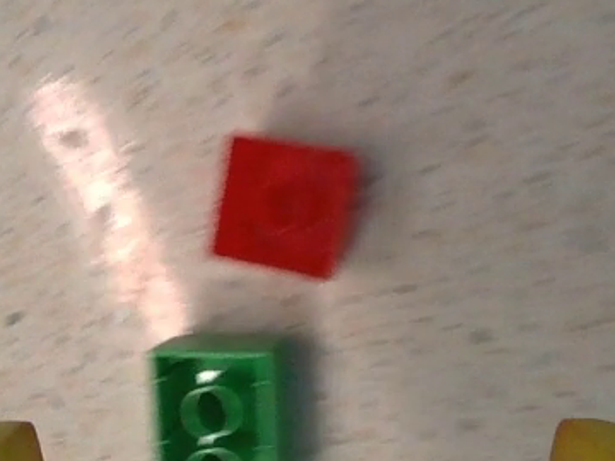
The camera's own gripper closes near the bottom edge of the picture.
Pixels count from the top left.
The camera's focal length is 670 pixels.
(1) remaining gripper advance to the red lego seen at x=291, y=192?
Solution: That'd be 0.079 m.
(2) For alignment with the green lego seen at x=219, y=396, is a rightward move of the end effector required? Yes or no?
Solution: no
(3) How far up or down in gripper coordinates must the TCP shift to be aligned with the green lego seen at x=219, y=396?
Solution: You'd move 0.049 m down.
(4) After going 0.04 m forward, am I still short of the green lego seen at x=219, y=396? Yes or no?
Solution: yes
